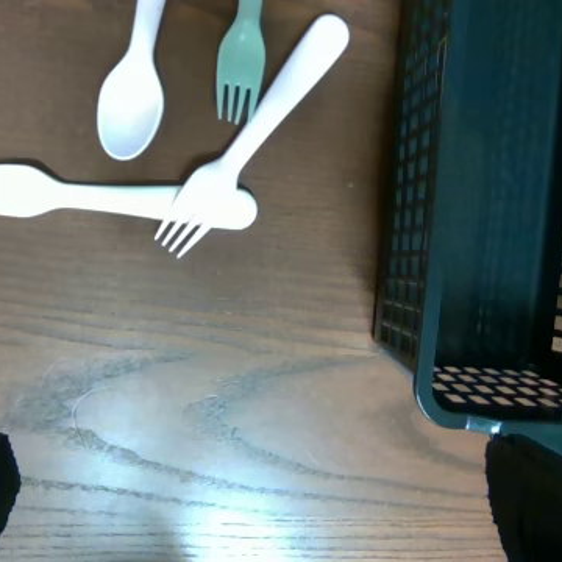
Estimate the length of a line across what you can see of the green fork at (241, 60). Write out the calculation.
Actual size ≈ 2.4 cm
Edge pixels: (219, 59), (264, 62)
Apparent size = √((264 − 219)² + (62 − 59)²) = 45 px
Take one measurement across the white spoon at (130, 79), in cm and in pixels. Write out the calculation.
Actual size ≈ 2.7 cm
Edge pixels: (105, 79), (158, 80)
Apparent size = √((158 − 105)² + (80 − 79)²) = 53 px
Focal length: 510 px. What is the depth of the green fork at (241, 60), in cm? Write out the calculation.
Distance from the camera = focal length × actual size / apparent size = 510 × 2.4 / 45 = 27.2 cm
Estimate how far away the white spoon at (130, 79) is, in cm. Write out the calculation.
Distance from the camera = focal length × actual size / apparent size = 510 × 2.7 / 53 = 26.0 cm
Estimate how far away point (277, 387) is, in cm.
29.2
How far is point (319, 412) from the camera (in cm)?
29.6
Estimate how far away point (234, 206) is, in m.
0.27
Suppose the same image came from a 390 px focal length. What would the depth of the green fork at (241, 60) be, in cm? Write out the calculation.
Distance from the camera = focal length × actual size / apparent size = 390 × 2.4 / 45 = 20.8 cm
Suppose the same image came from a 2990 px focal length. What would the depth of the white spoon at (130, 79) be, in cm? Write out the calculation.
Distance from the camera = focal length × actual size / apparent size = 2990 × 2.7 / 53 = 152.3 cm
